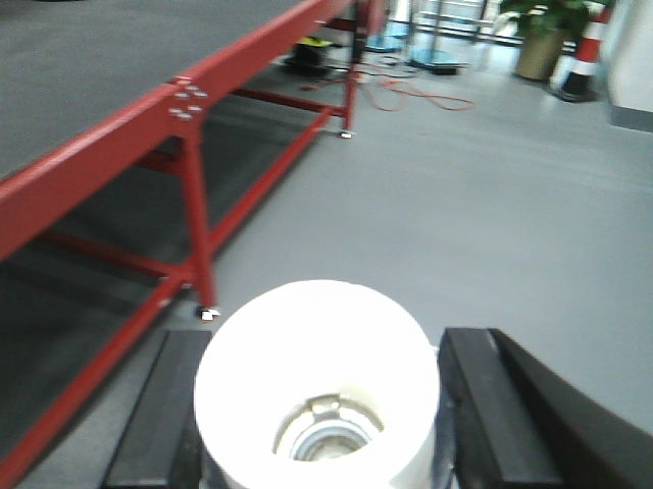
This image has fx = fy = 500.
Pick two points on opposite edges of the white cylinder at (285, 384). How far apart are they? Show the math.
Actual span ≈ 5.2 cm
Edges: (196, 384), (439, 384)
Apparent span = 439 − 196 = 243 px
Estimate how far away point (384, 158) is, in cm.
245.0
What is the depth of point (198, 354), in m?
0.116
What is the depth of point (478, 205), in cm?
216.6
